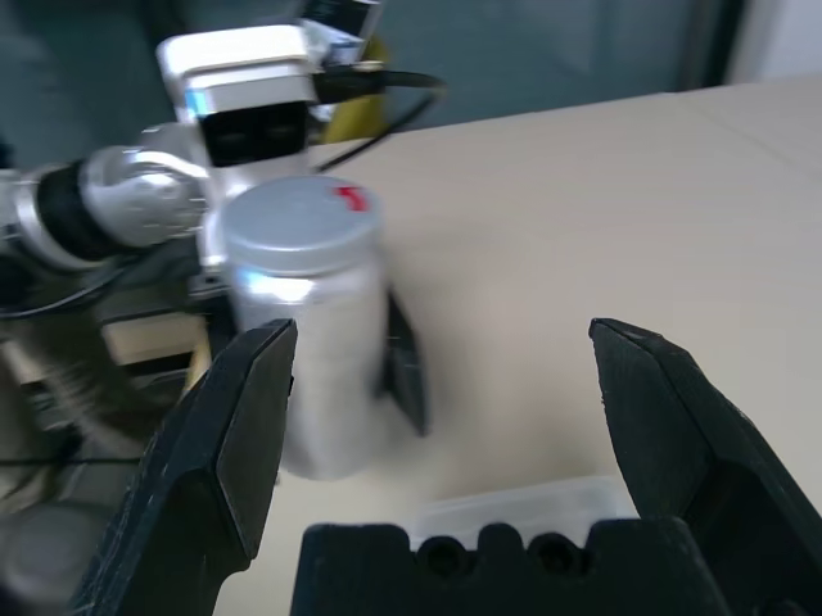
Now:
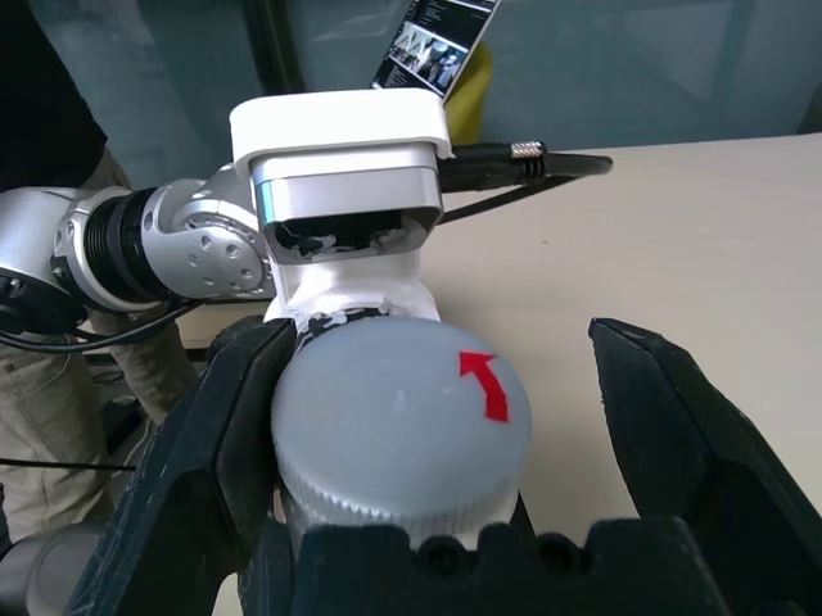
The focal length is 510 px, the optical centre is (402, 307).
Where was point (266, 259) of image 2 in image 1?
[196, 197]
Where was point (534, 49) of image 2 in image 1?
[421, 39]
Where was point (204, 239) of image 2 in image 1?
[144, 186]
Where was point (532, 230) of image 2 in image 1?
[429, 190]
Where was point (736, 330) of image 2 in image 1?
[596, 242]
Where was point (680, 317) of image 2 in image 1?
[552, 239]
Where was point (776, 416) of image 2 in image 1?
[624, 297]
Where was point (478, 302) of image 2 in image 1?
[387, 250]
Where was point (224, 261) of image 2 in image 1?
[163, 202]
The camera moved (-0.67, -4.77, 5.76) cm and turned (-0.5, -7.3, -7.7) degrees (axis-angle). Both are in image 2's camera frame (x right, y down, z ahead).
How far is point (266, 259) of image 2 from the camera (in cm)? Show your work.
Same point in image 1: (196, 197)
Lens distortion: small
Without the rotation = (196, 197) rotated by (0.5, 7.3, 7.7) degrees = (284, 175)
Parallax in y = 175 - 259 = -84 px
Pixels from centre = 175 - 307 = -132 px
Depth = (focal length * move down - pixels from centre * move ahead) / parallax = (510 * (-4.77) - (-132) * 5.76) / (-84) = (-2432.7 - (-760.32)) / (-84) = -1672.38 / (-84) = 19.9 cm
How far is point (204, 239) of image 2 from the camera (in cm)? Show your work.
Same point in image 1: (144, 186)
Lens distortion: small
Without the rotation = (144, 186) rotated by (0.5, 7.3, 7.7) degrees = (238, 160)
Parallax in y = 160 - 239 = -79 px
Pixels from centre = 160 - 307 = -147 px
Depth = (focal length * move down - pixels from centre * move ahead) / parallax = (510 * (-4.77) - (-147) * 5.76) / (-79) = (-2432.7 - (-846.72)) / (-79) = -1585.98 / (-79) = 20.1 cm
